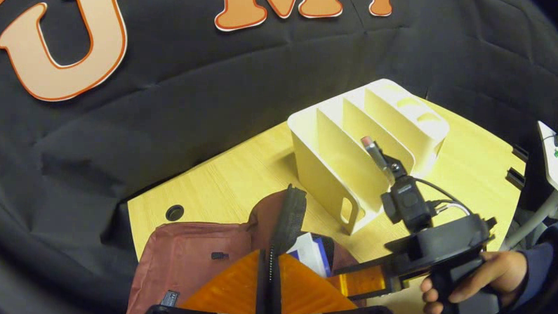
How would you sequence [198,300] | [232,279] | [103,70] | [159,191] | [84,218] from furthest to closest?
1. [159,191]
2. [84,218]
3. [103,70]
4. [232,279]
5. [198,300]

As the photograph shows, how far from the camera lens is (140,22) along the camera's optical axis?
27.8cm

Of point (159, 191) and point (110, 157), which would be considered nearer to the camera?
point (110, 157)

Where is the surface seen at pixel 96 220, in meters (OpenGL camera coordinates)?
(-0.490, -0.195, -0.435)

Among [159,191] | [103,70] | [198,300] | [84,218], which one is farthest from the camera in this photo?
[159,191]

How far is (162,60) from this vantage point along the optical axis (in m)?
0.366

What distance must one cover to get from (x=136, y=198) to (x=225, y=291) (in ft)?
2.166

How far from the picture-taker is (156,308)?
0.192ft

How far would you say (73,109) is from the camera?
31.6 centimetres

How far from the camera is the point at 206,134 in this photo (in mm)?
580

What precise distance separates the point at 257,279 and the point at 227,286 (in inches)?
0.64

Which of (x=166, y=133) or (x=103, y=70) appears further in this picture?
(x=166, y=133)

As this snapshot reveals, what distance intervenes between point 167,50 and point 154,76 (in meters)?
0.068

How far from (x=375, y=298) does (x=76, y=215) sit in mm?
736

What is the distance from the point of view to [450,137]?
22.85 inches

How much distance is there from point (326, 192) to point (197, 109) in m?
0.367

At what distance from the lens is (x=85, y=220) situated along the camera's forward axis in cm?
40.7

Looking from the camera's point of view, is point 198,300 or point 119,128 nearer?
point 198,300

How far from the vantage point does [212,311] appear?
0.069m

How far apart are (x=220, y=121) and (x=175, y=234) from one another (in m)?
0.346

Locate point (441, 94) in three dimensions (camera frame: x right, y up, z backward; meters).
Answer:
(0.980, 0.427, -1.041)

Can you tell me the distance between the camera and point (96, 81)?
0.308 meters

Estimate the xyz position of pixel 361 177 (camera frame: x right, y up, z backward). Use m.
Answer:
(0.177, -0.048, -0.459)
